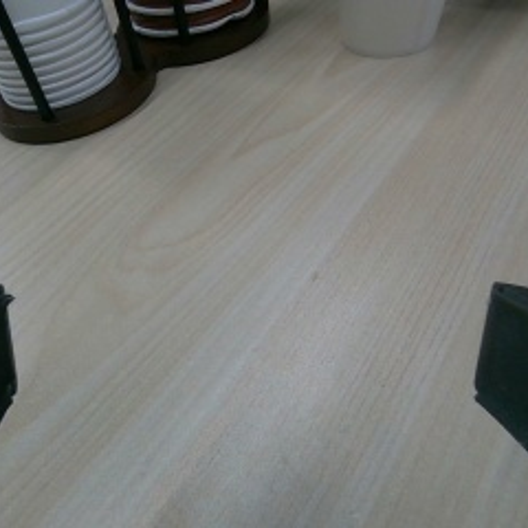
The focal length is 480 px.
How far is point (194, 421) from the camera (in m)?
0.15
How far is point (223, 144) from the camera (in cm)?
24.5
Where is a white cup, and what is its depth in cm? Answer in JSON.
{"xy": [386, 27], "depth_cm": 26.4}
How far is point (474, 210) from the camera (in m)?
0.19
